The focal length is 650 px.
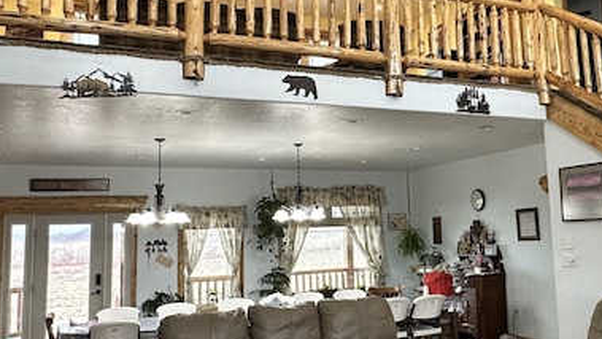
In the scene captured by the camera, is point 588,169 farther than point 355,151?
No

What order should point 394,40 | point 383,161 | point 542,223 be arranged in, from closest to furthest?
point 394,40, point 542,223, point 383,161

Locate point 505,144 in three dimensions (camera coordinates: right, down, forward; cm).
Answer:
(271, -33, 831)

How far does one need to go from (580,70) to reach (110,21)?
478 cm

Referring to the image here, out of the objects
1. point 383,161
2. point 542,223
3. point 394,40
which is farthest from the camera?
point 383,161

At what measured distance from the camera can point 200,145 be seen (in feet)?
26.2

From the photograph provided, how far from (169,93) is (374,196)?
690 cm

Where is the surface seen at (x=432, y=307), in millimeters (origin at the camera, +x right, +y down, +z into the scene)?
(1574, 1644, 7631)

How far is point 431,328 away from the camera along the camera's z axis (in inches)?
302

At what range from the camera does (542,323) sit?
844 cm

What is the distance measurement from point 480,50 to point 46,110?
4.00 metres

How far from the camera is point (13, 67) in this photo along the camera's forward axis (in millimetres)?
4668

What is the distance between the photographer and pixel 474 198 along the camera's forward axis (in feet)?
32.4

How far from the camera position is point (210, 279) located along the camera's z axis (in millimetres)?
10429

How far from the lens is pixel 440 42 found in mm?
6056

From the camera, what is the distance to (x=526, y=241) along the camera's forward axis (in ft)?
28.8

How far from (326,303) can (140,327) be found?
2.24 m

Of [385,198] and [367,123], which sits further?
[385,198]

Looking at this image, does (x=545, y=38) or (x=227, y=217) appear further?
(x=227, y=217)

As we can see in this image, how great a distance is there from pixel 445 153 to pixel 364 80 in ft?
13.0

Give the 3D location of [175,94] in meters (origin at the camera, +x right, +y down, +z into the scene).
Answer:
(-0.94, -0.57, 5.02)

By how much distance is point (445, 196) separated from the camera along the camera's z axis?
10.7 metres

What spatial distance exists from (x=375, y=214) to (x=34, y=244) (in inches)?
211
